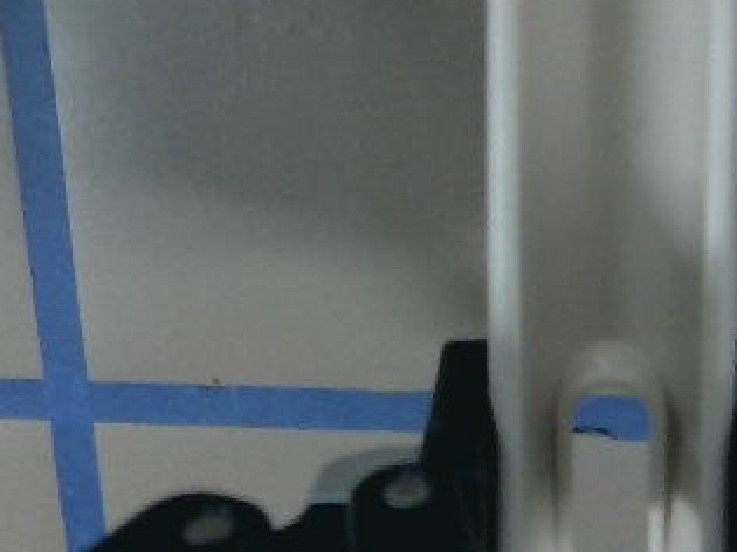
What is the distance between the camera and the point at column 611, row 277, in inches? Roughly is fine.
6
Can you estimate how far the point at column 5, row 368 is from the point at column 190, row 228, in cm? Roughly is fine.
6
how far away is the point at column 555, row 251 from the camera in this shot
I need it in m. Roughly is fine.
0.16
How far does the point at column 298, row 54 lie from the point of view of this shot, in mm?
223
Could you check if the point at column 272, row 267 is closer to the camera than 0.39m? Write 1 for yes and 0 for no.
1
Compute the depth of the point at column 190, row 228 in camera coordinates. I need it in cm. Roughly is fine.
24
